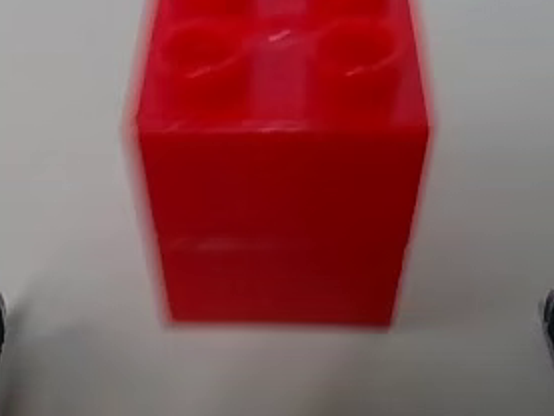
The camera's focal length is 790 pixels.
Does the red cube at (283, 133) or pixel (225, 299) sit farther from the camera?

pixel (225, 299)

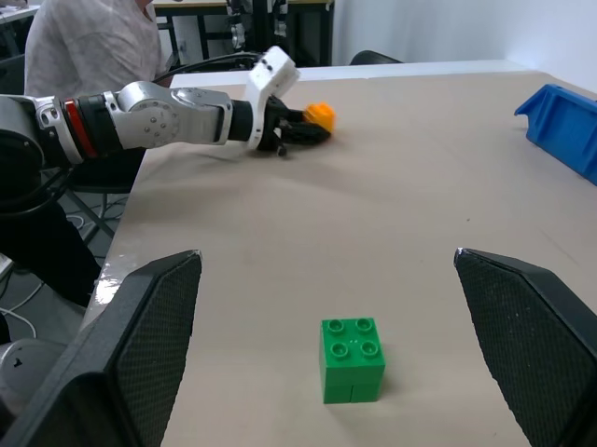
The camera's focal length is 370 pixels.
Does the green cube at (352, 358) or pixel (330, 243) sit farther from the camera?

pixel (330, 243)

